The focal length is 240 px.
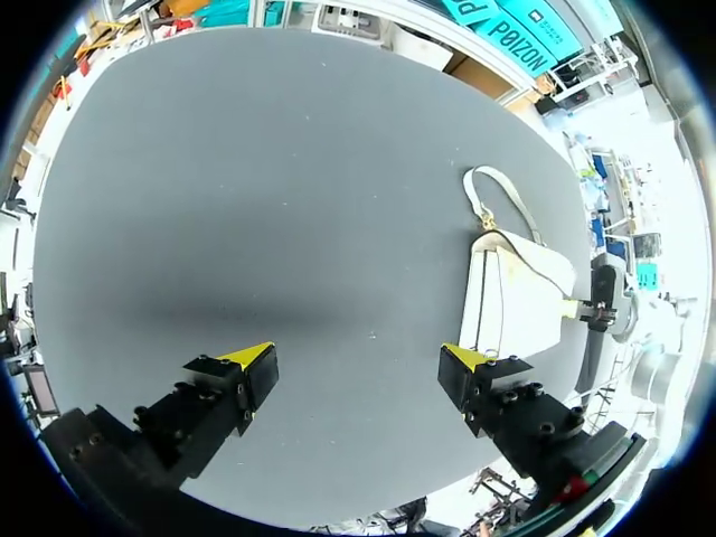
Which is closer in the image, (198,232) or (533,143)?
(198,232)

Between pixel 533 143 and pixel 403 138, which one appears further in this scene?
pixel 533 143

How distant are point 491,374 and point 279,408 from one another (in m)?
0.18

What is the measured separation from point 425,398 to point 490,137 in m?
0.38

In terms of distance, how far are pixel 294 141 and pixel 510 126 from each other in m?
0.40

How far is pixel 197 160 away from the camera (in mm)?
165

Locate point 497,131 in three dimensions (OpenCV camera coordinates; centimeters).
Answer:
(23.7, -22.9, 30.2)

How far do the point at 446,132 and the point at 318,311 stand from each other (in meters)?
0.27

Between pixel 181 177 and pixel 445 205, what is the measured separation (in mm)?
271

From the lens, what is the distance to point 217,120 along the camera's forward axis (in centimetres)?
17.0

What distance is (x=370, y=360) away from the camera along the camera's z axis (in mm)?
207

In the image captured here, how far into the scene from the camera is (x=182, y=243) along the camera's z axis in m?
0.16

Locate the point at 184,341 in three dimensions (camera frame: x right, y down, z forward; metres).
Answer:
(-0.148, 0.064, 0.155)

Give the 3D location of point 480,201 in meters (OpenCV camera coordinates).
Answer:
(0.157, -0.082, 0.265)

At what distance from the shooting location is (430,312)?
230 mm

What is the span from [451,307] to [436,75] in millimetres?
349

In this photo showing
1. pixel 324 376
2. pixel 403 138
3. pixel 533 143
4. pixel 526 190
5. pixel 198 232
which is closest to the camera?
pixel 198 232

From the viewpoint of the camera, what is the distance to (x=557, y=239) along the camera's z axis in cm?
34.6

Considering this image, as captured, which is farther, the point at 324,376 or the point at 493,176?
the point at 493,176

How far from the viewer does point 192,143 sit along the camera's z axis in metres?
0.16

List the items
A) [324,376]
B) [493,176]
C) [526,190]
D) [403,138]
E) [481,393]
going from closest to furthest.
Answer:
[481,393], [324,376], [403,138], [493,176], [526,190]

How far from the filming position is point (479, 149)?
277mm

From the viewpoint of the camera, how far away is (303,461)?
0.18 metres
